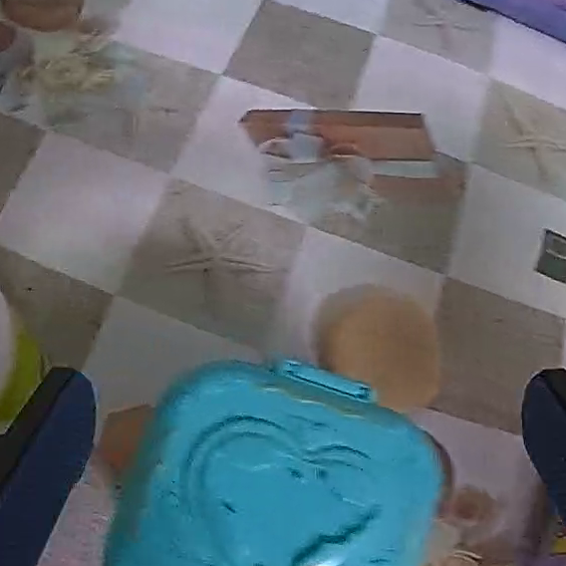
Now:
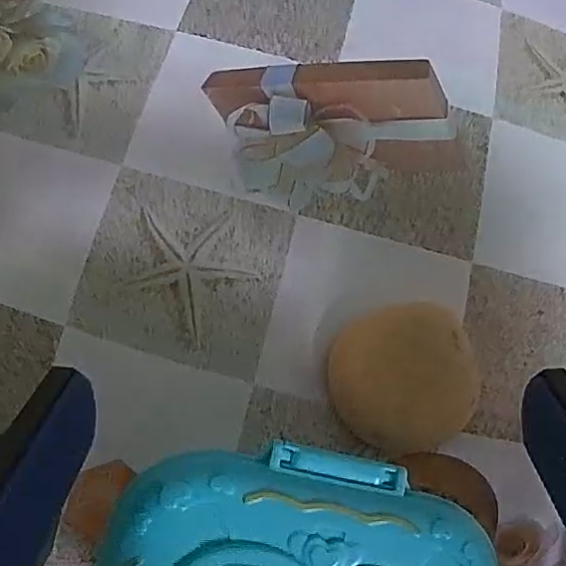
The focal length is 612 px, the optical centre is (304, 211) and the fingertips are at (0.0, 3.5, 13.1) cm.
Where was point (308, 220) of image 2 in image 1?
[316, 231]
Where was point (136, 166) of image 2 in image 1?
[181, 177]
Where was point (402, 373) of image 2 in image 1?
[381, 354]
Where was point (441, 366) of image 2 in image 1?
[413, 352]
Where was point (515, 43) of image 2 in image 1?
[497, 104]
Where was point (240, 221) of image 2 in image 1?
[262, 226]
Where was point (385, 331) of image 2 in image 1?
[369, 320]
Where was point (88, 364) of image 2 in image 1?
[129, 326]
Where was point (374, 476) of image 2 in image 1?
[352, 389]
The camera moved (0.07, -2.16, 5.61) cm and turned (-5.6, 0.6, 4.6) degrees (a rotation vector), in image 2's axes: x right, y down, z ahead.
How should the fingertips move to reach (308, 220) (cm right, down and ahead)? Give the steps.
Match in image 1: (316, 231)
Lens distortion: small
Without the rotation = (316, 231) rotated by (5.6, -0.6, -4.6) degrees = (309, 170)
Shift in y = 170 - 220 = -50 px
Pixels from centre = 170 - 211 = -41 px
Depth = (focal length * move down - pixels from centre * move ahead) / shift = (612 * (-2.16) - (-41) * 5.61) / (-50) = (-1321.92 - (-230.01)) / (-50) = -1091.91 / (-50) = 21.8 cm
Right of the camera = (x - centre x) * depth / focal length = (308 - 304) * 21.8 / 612 = 0.1 cm
Down from the camera = (y - centre y) * depth / focal length = (220 - 211) * 21.8 / 612 = 0.3 cm
From the fingertips = (right, down, depth) - fingertips = (0.1, 0.3, 21.8) - (0.0, 3.5, 13.1) = (0.1, -3.2, 8.7) cm
Between the fingers? no
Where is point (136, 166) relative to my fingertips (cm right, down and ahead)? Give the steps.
Match in image 1: (181, 177)
Lens distortion: small
Without the rotation = (181, 177) rotated by (5.6, -0.6, -4.6) degrees = (168, 127)
Shift in y = 127 - 166 = -39 px
Pixels from centre = 127 - 211 = -84 px
Depth = (focal length * move down - pixels from centre * move ahead) / shift = (612 * (-2.16) - (-84) * 5.61) / (-39) = (-1321.92 - (-471.24)) / (-39) = -850.68 / (-39) = 21.8 cm
Right of the camera ≈ -6.2 cm
Down from the camera ≈ -1.6 cm
From the fingertips = (right, down, depth) - fingertips = (-6.2, -1.6, 21.8) - (0.0, 3.5, 13.1) = (-6.2, -5.1, 8.7) cm
Between the fingers? no
